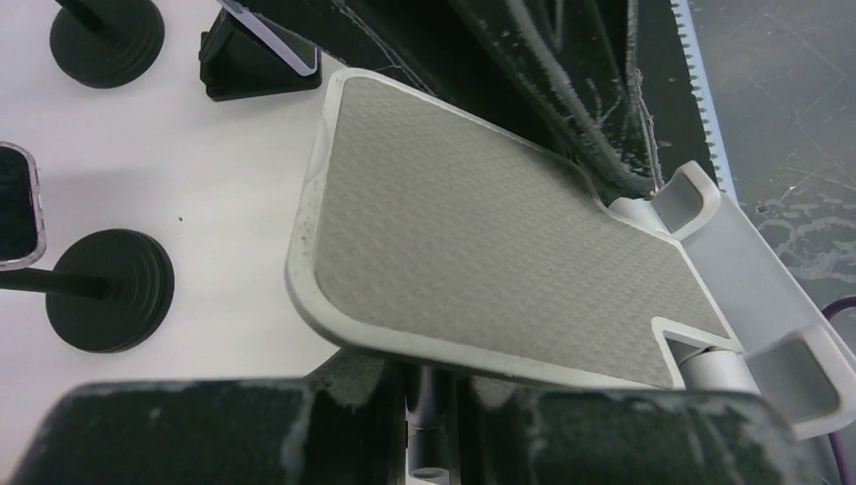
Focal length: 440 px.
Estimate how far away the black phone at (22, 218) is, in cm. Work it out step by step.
True span ≈ 7.0 cm
Edge pixels: (22, 149), (22, 267)
Span in the image = 267 − 149 = 118 px
Depth = focal length × true span ÷ span in the image = 440 × 7.0 ÷ 118 = 26.1 cm
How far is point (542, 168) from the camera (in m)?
0.10
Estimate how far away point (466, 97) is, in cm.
10.4
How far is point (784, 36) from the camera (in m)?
0.39
